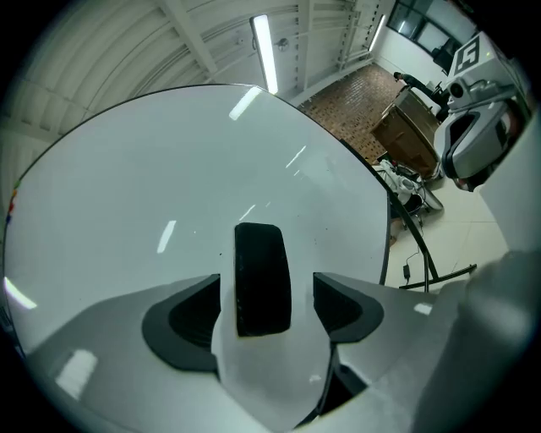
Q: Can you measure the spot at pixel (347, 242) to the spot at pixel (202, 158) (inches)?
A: 12 inches.
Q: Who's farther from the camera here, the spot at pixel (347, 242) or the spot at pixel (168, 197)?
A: The spot at pixel (347, 242).
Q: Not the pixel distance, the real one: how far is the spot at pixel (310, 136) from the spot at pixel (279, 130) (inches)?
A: 5 inches.
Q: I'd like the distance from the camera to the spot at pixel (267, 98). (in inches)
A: 20 inches.
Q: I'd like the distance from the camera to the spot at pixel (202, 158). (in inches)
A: 8 inches.
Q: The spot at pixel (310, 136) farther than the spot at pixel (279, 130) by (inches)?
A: 2 inches.
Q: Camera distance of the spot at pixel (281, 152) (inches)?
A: 11 inches.
